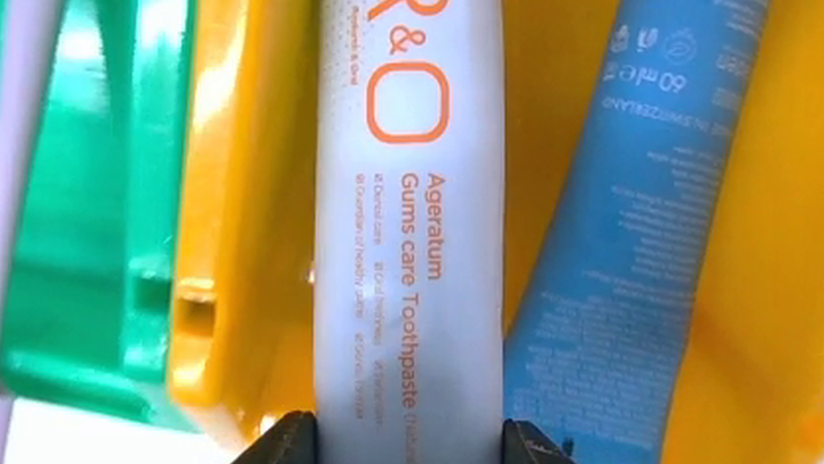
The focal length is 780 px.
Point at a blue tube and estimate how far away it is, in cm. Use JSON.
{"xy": [594, 350], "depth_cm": 17.1}
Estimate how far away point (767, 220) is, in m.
0.148
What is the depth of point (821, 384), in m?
0.136
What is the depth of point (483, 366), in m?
0.135
